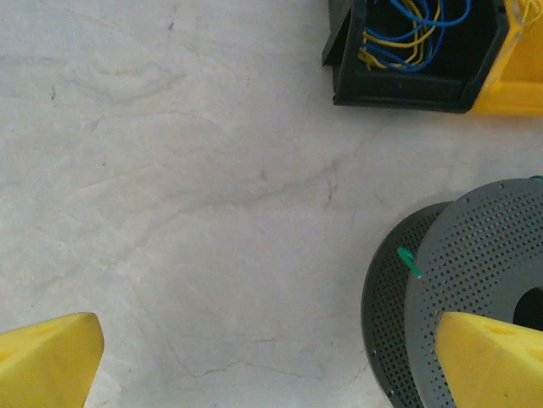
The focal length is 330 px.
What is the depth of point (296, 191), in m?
0.274
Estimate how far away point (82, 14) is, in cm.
28.4
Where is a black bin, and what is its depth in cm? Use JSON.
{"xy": [447, 85], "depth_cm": 26.9}
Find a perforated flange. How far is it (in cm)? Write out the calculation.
Location: (473, 252)
Endpoints: (419, 246), (512, 315)
Size in the image = √((512 − 419)² + (315 − 246)²) = 116 px
Actual size ≈ 7.2 cm
Distance = focal length × actual size / size in the image = 330 × 7.2 / 116 = 20.5 cm
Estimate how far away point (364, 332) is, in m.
0.246
